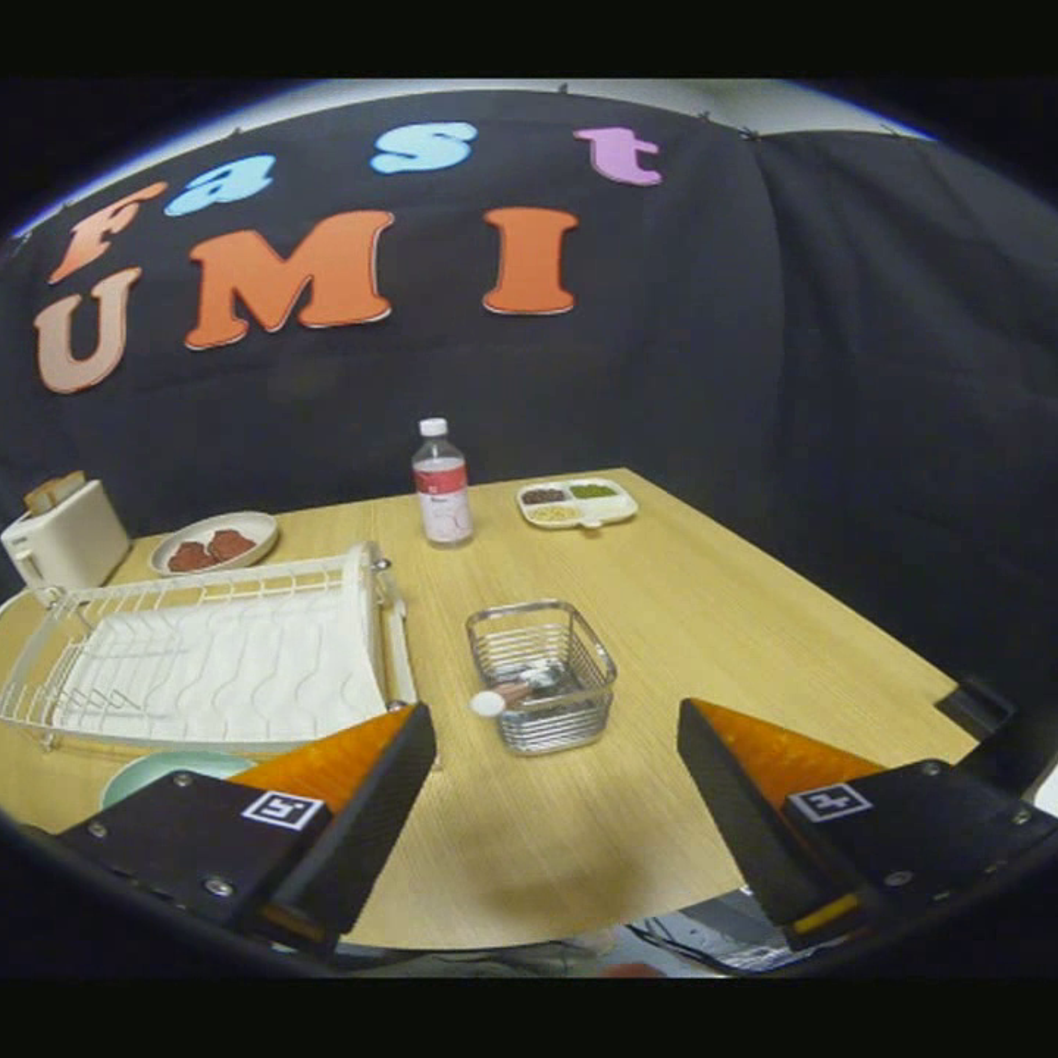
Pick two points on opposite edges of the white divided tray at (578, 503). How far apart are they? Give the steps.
Actual size ≈ 15.6 cm
Edges: (519, 506), (635, 501)
Size in pixels = √((635 − 519)² + (506 − 501)²) = 116 px
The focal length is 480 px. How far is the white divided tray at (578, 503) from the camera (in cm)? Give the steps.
Distance from the camera = focal length × actual size ÷ size in pixels = 480 × 15.6 ÷ 116 = 64.6 cm
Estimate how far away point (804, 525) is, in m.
0.817
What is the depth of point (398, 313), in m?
0.626
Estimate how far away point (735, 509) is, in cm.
93.5
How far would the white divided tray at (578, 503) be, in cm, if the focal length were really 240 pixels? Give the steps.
Distance from the camera = focal length × actual size ÷ size in pixels = 240 × 15.6 ÷ 116 = 32.3 cm
